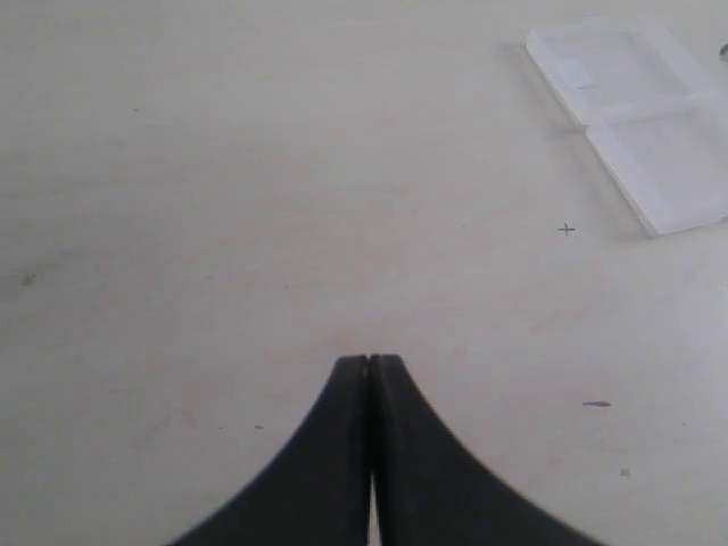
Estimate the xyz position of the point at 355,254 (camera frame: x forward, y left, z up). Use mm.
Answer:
(313, 4, -4)

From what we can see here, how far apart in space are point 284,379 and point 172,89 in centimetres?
21.6

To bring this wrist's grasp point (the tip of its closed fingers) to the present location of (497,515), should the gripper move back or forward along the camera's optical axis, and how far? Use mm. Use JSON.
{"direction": "back", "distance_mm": 57}

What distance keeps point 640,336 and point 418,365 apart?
12.3 centimetres

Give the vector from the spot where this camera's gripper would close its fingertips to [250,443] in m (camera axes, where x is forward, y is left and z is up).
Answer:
(0.132, 0.051, -0.056)

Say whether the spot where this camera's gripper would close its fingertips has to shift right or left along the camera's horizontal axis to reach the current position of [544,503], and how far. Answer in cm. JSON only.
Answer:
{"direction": "right", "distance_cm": 7.9}

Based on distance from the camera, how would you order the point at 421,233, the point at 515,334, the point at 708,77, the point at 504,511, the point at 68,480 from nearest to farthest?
the point at 504,511 → the point at 68,480 → the point at 515,334 → the point at 421,233 → the point at 708,77

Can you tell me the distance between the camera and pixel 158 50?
39.3cm

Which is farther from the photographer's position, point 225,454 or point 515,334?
point 515,334

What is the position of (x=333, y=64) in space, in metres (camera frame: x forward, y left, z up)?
(0.402, 0.020, 0.131)

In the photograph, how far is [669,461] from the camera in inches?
10.42

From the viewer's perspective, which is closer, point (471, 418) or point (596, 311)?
point (471, 418)

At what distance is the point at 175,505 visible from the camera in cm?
23.6

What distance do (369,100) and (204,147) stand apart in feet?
0.379

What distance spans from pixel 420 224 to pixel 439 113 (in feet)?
0.319

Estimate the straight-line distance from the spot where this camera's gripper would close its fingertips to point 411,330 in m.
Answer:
0.172

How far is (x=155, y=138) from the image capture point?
13.69 inches

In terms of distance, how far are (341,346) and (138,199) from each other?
0.479ft

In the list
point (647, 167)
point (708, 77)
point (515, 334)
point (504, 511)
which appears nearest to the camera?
point (504, 511)

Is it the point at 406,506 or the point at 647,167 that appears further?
the point at 647,167

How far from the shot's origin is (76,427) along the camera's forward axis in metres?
0.250

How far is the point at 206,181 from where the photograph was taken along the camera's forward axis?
1.091ft

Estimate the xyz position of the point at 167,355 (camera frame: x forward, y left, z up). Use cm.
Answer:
(27.1, 9.4, -5.2)

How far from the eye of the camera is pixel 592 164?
14.53 inches

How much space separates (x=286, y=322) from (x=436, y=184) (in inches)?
5.11

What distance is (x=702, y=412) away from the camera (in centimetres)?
28.0

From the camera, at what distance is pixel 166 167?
1.100ft
